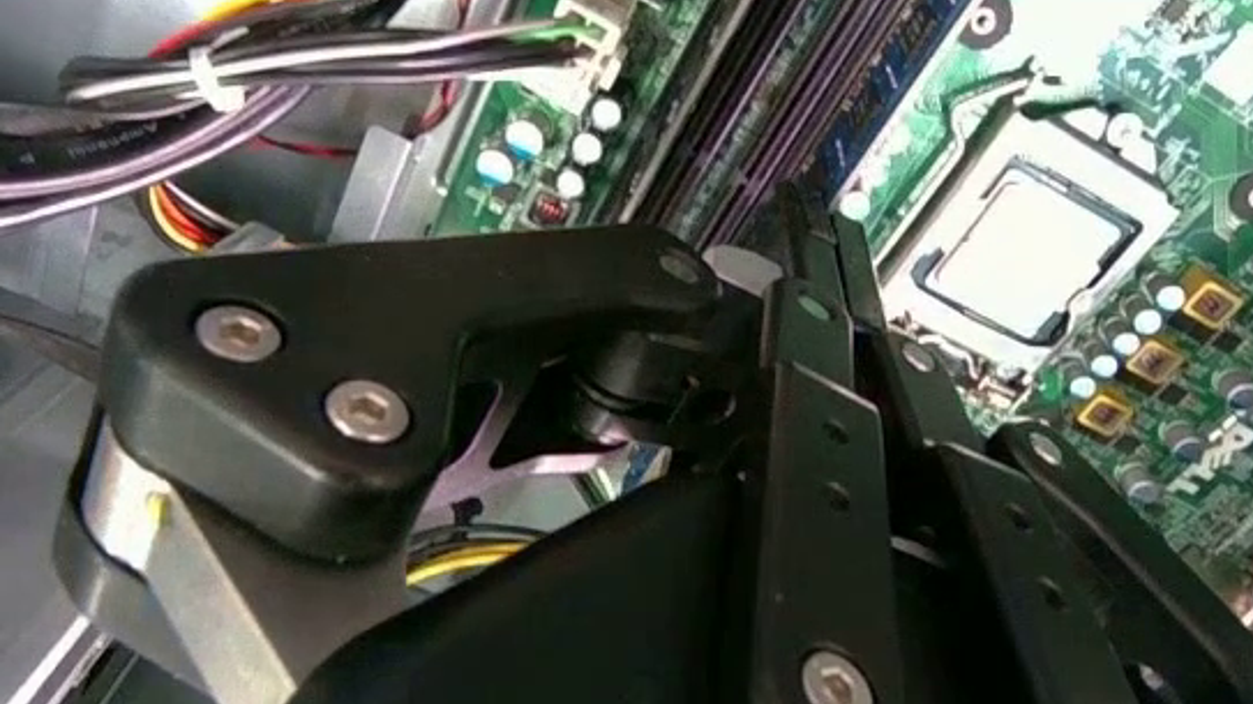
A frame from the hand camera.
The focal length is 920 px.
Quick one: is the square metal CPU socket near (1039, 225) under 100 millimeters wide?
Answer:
Yes.
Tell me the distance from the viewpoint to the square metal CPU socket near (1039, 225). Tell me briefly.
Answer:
The range from the camera to the square metal CPU socket near (1039, 225) is 199 millimeters.
